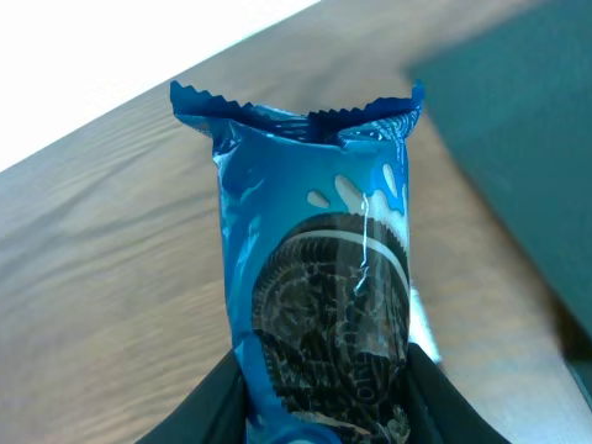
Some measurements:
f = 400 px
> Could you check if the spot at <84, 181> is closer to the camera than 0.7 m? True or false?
true
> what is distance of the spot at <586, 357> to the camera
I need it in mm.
around 226 mm
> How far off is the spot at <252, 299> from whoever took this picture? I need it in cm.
around 7.7 cm
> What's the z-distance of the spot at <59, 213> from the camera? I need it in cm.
around 39.3 cm
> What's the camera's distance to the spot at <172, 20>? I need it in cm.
around 37.5 cm
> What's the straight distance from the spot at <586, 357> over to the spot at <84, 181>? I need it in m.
around 0.427 m
